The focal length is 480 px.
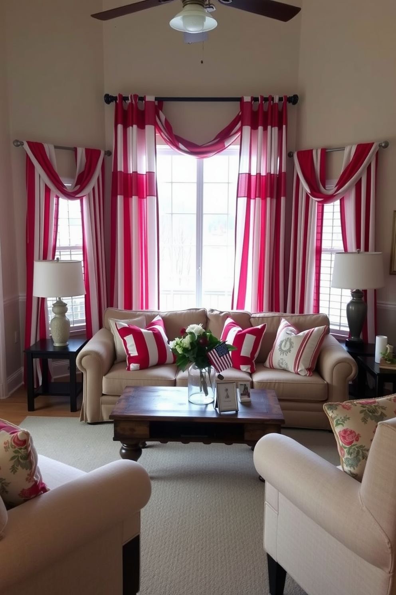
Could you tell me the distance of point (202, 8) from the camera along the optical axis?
103 inches

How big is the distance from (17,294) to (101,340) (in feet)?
4.09

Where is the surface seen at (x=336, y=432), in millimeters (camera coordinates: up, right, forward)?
(-523, 540, 1856)

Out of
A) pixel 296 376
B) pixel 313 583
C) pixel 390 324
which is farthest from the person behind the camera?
pixel 390 324

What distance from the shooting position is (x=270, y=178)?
4.79m

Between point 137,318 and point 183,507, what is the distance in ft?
5.94

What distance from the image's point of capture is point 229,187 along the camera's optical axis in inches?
199

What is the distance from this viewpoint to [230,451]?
3.48m

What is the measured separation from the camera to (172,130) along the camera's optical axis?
15.8ft

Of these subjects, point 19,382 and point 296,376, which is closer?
point 296,376

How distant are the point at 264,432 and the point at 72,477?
1279 millimetres

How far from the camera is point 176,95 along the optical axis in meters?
4.86

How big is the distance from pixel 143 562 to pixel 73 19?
15.4 ft

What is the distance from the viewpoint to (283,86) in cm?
484

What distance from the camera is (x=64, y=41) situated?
181 inches

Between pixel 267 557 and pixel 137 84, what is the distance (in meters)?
4.39

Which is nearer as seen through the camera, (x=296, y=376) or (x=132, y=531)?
(x=132, y=531)

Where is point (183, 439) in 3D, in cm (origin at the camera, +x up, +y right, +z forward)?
(-88, -9, 295)

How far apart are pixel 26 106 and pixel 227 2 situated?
104 inches

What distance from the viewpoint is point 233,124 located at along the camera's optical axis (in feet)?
15.8

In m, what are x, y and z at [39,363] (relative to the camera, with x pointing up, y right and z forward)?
(-0.64, -1.54, 4.62)

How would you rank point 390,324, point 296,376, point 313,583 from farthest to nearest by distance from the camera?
point 390,324 → point 296,376 → point 313,583

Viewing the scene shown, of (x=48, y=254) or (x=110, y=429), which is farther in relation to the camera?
(x=48, y=254)
